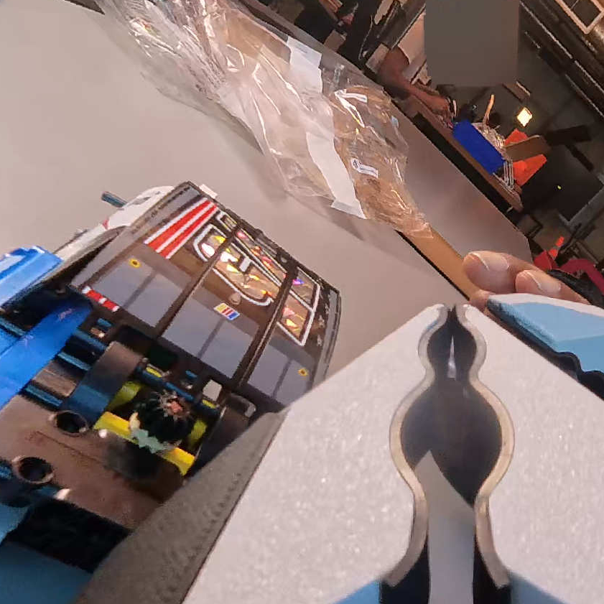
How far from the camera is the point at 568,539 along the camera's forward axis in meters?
0.065

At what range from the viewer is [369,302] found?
480 mm

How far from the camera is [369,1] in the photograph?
10.585ft

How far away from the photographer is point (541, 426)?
85 mm

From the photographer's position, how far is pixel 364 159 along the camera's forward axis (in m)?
0.658

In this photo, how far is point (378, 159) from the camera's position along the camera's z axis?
67.1 cm
